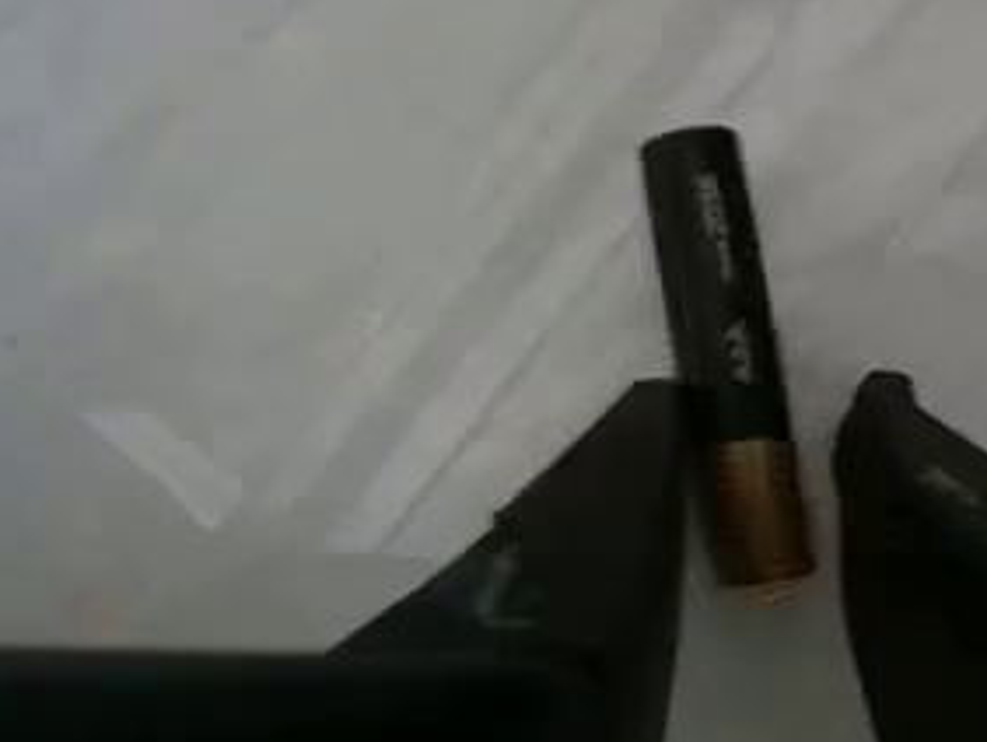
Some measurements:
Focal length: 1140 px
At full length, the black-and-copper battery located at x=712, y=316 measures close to 1.7 inches.
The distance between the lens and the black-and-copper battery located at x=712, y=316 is 4.2 inches.
